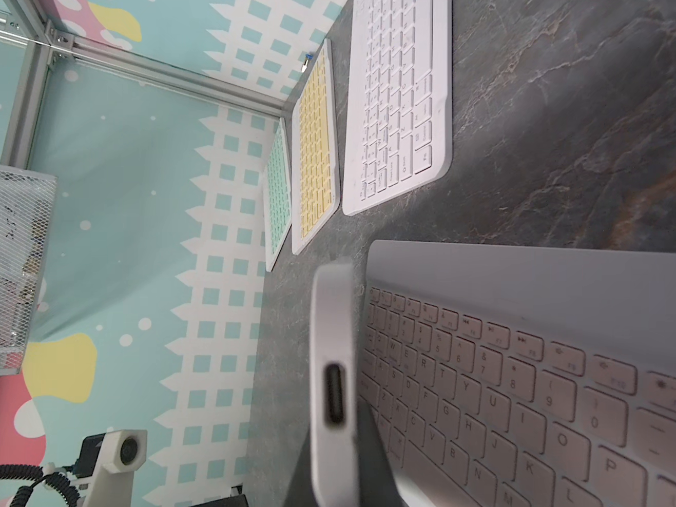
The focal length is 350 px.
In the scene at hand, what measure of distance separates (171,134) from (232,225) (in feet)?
0.67

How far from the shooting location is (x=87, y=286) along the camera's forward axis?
62.0 cm

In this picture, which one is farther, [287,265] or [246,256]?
[246,256]

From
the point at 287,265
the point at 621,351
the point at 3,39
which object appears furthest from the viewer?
the point at 3,39

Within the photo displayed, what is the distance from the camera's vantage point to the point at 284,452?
45.7 cm

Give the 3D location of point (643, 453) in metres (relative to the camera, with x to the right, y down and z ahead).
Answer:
(0.101, 0.061, 0.115)

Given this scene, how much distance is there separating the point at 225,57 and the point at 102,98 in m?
0.24

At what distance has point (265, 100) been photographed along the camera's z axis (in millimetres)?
743

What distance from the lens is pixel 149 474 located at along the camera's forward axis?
64.8 centimetres

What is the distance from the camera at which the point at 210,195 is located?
0.71 meters

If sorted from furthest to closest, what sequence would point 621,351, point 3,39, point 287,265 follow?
point 3,39 > point 287,265 > point 621,351

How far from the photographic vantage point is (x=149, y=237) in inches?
26.09

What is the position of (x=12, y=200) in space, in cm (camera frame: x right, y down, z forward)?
(-43.2, -6.6, 46.3)

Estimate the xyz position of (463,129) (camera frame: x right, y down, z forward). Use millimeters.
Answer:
(80, -74, 214)

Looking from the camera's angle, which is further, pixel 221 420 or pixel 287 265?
pixel 221 420

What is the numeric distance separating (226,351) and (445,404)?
23.37 inches

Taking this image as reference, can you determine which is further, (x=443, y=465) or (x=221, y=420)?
(x=221, y=420)

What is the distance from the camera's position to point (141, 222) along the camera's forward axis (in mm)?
658

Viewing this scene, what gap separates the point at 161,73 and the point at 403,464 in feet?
2.42

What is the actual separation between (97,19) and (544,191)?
722 millimetres

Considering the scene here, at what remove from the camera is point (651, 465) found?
11.3 centimetres

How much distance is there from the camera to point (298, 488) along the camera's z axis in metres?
0.07

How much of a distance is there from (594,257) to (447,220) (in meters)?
0.09
